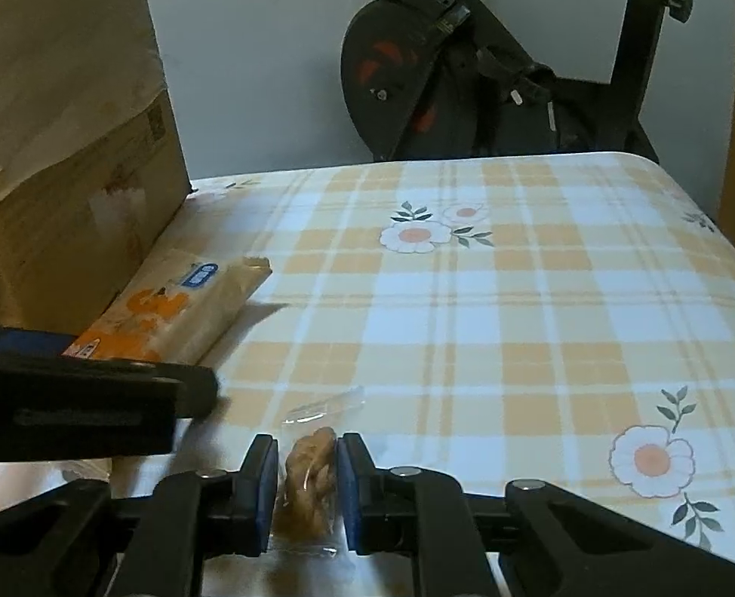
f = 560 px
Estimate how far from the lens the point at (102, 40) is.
~24.8 centimeters.
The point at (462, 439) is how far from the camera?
~18.2 centimeters.
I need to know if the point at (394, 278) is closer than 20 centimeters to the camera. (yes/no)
No.
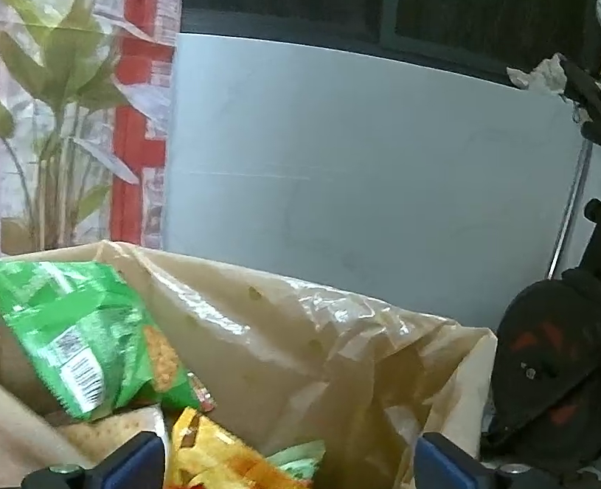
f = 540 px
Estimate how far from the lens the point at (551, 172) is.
~144.4 centimeters.
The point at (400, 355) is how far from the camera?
~31.1 centimeters.
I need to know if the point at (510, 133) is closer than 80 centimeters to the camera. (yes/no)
No.
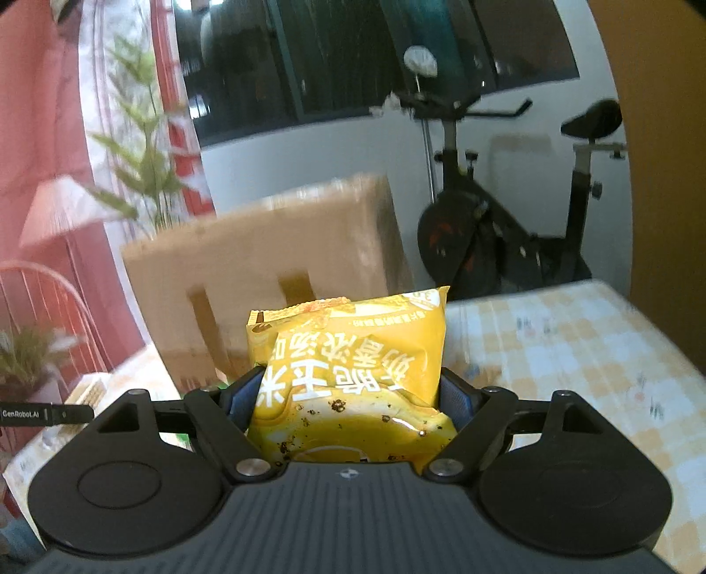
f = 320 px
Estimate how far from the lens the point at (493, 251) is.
~122.0 centimeters.
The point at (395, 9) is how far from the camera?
~144.0 centimeters.
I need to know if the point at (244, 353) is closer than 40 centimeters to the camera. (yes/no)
Yes.
